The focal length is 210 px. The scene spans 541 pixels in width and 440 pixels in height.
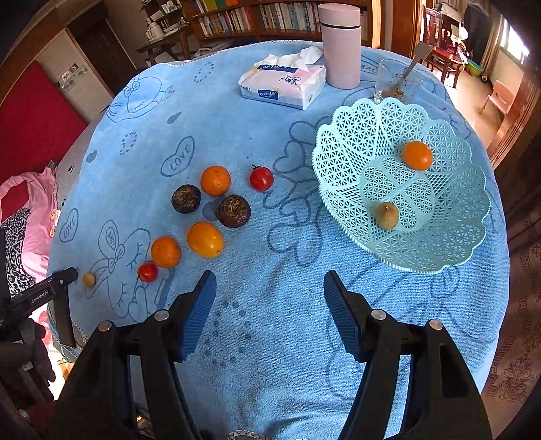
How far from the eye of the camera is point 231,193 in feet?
0.861

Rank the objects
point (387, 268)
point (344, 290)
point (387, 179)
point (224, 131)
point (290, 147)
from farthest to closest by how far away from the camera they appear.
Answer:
point (224, 131) → point (290, 147) → point (387, 179) → point (387, 268) → point (344, 290)

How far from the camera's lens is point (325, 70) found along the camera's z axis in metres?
0.278

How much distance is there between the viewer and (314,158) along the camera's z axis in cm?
19.1

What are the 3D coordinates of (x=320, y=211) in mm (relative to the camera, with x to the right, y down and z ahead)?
(59, -12, 226)

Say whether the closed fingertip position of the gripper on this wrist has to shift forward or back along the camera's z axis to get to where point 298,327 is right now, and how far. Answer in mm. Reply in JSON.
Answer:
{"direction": "forward", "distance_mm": 58}

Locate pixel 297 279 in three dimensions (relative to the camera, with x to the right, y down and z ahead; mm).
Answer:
(30, 59, 206)

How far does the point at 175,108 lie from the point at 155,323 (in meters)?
0.449

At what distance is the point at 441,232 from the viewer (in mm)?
173

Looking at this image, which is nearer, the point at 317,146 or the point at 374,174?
the point at 317,146

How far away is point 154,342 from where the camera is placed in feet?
0.189

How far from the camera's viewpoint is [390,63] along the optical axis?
22.4cm

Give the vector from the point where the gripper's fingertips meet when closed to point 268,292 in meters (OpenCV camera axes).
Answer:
(0.000, 0.036, 0.077)

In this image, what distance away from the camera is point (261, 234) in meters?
0.233

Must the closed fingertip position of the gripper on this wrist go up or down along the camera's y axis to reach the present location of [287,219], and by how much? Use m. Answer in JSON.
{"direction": "up", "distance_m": 0.040}

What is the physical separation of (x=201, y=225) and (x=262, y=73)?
26.1cm

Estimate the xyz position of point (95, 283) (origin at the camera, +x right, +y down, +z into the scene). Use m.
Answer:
(-0.300, 0.106, 0.257)

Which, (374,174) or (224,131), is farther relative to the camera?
(224,131)

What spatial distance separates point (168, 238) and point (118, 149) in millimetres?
310

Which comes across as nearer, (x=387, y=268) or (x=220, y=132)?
(x=387, y=268)

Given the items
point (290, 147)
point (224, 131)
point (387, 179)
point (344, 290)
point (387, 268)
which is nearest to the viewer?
point (344, 290)

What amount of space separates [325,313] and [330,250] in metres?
0.065

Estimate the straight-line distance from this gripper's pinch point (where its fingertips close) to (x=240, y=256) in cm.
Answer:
10.4

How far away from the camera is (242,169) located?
0.894 feet

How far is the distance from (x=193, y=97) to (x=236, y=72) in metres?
0.109

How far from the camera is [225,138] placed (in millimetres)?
301

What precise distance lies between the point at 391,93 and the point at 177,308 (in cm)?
35.8
